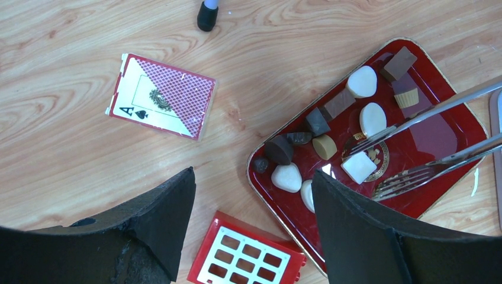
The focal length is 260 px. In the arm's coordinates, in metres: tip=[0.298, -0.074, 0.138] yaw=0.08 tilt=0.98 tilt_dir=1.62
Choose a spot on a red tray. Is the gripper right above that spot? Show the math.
Red tray: at (452, 130)
Where the gripper would land: (247, 171)
Offset right in the image ≈ 0.241 m
Offset up in the image ≈ 0.049 m
Image right, in the arm's axes = (cos(yaw), sin(yaw)) = (cos(0.08), sin(0.08)) = (0.997, 0.080)
Image up, in the arm's axes = (-sin(yaw), cos(yaw)) = (-0.080, 0.997)
Move = offset right · image right + offset up · image up = 0.241 · (0.997, 0.080) + 0.049 · (-0.080, 0.997) = (0.236, 0.068) m
New position = tip + move = (0.298, -0.074) + (0.236, 0.068) = (0.534, -0.006) m
Distance to move = √(0.236² + 0.068²) = 0.246 m
Lined up (within 0.02 m)? 0.246 ≥ 0.02, so no
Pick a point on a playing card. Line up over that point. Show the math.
Playing card: at (163, 97)
Where the gripper would land: (247, 171)
Offset right in the image ≈ -0.084 m
Offset up in the image ≈ 0.071 m
Image right, in the arm's axes = (cos(yaw), sin(yaw)) = (cos(0.08), sin(0.08)) = (0.997, 0.080)
Image up, in the arm's axes = (-sin(yaw), cos(yaw)) = (-0.080, 0.997)
Move = offset right · image right + offset up · image up = -0.084 · (0.997, 0.080) + 0.071 · (-0.080, 0.997) = (-0.089, 0.064) m
New position = tip + move = (0.298, -0.074) + (-0.089, 0.064) = (0.209, -0.010) m
Distance to move = √((-0.089)² + 0.064²) = 0.110 m
Lined up to begin with (within 0.02 m)? 0.110 ≥ 0.02, so no
